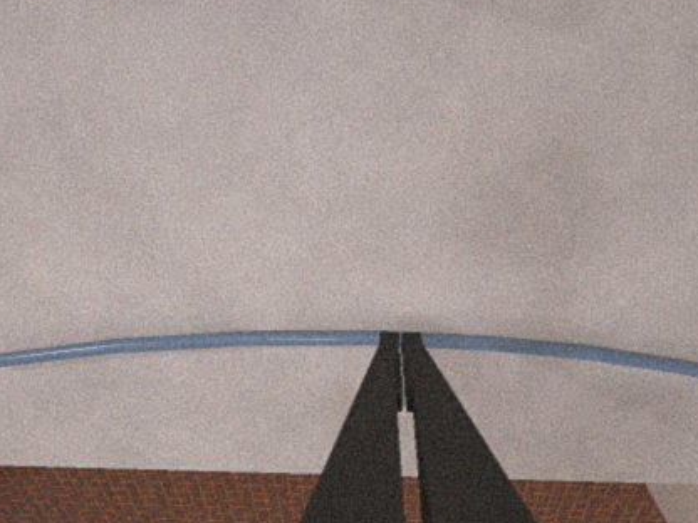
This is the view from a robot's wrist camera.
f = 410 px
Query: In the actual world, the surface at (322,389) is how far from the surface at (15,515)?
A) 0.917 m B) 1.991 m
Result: B
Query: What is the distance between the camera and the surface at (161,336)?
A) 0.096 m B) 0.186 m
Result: B
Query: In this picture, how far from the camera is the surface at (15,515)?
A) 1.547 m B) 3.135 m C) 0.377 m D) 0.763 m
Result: A
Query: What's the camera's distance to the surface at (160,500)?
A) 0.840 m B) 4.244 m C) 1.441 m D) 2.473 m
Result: C
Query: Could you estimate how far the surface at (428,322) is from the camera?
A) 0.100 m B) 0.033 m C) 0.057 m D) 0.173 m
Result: D
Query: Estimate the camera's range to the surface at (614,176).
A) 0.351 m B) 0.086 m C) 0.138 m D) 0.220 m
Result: C
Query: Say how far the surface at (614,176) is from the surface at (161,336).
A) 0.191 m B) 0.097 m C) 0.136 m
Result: A
